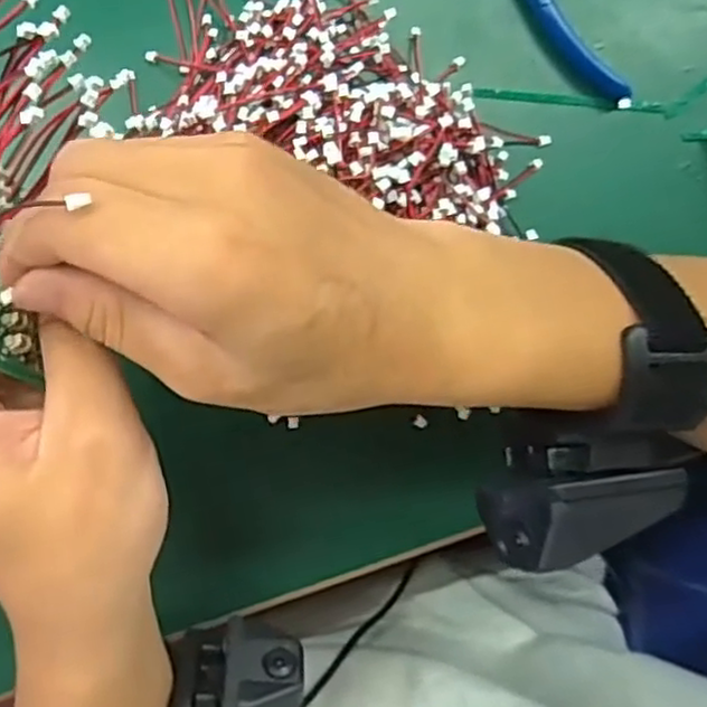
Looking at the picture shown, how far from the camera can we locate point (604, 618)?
51.7cm

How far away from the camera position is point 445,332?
0.681 feet

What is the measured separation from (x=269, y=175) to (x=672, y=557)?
607 millimetres

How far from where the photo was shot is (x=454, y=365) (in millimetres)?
210

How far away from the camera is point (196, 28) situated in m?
0.318

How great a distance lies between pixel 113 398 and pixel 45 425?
0.065 feet

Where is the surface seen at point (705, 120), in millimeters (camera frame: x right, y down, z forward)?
(161, -110, 364)

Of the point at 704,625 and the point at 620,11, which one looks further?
the point at 704,625

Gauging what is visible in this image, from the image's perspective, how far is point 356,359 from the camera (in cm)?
19.5

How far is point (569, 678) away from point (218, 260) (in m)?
0.310

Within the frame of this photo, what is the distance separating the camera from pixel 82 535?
19.7 cm

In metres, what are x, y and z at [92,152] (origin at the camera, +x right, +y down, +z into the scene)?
(-0.068, -0.052, 0.185)

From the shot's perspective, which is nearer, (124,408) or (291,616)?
(124,408)

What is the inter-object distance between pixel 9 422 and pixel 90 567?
0.044 meters

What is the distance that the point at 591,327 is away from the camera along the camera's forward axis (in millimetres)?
224

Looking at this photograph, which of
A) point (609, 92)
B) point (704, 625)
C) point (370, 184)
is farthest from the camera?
point (704, 625)

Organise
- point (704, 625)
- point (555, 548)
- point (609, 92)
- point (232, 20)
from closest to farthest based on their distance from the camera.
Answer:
point (555, 548) < point (232, 20) < point (609, 92) < point (704, 625)

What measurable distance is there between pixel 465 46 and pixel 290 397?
0.721 feet

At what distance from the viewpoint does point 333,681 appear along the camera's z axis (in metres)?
0.401

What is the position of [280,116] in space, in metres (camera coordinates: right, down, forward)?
(-0.029, -0.093, 0.286)

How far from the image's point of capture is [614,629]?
51.9 centimetres

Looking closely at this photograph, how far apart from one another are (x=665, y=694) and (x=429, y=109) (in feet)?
0.852

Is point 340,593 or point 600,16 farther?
point 340,593
